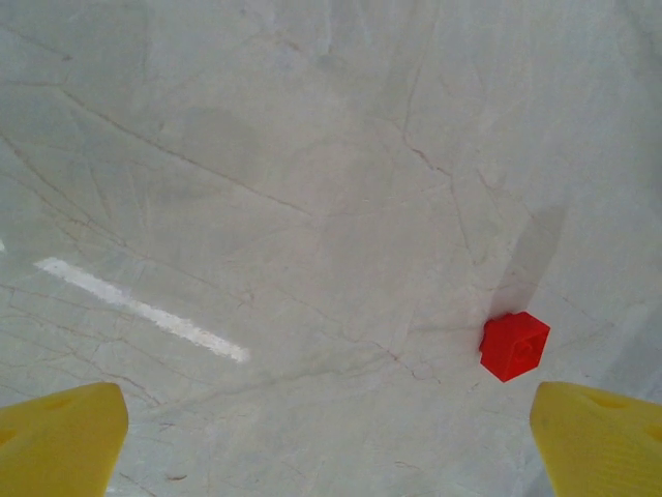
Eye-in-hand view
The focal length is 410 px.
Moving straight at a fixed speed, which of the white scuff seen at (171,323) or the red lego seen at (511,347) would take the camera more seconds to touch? the red lego
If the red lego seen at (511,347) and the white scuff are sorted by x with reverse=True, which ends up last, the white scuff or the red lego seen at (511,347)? the white scuff
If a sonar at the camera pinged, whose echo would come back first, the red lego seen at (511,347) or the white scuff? the white scuff
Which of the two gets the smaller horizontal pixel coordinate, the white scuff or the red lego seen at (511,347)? the white scuff
